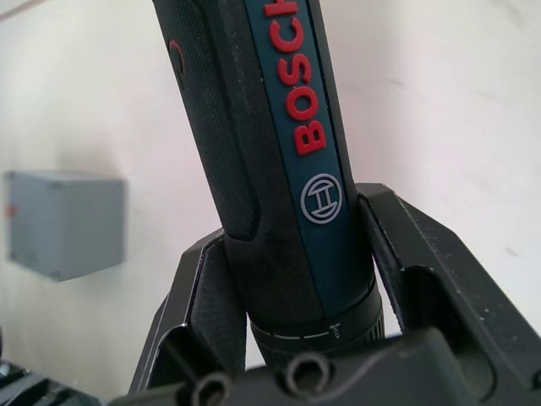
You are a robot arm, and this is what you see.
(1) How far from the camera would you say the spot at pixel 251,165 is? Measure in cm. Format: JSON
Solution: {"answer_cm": 6.5}
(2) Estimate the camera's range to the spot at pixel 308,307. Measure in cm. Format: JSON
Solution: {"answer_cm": 7.4}
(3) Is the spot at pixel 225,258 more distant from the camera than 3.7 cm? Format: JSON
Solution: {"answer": true}
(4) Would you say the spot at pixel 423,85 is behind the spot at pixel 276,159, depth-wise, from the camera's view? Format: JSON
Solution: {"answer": true}
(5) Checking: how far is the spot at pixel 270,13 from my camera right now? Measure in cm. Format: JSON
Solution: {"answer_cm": 6.0}
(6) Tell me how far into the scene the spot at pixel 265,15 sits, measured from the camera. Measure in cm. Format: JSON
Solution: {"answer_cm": 6.0}
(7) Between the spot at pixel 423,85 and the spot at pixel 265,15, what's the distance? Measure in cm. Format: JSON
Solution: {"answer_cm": 13.6}
